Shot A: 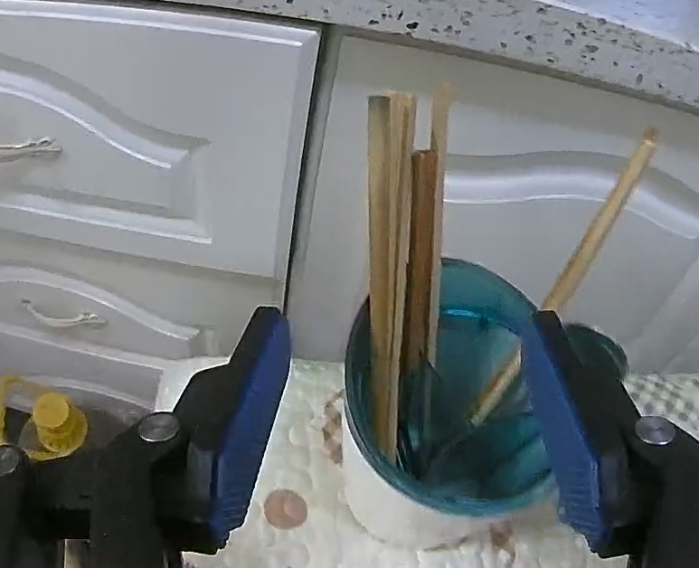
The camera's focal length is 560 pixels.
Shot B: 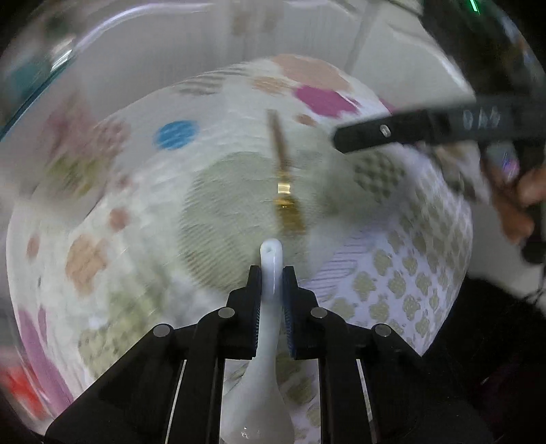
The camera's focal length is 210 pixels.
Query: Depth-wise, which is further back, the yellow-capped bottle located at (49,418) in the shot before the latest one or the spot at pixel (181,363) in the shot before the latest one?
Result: the yellow-capped bottle located at (49,418) in the shot before the latest one
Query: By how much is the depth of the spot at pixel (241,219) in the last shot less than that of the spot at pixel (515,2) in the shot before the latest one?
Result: 11 cm
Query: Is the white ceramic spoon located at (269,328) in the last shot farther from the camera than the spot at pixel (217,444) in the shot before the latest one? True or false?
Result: true
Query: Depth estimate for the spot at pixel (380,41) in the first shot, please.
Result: approx. 30 cm
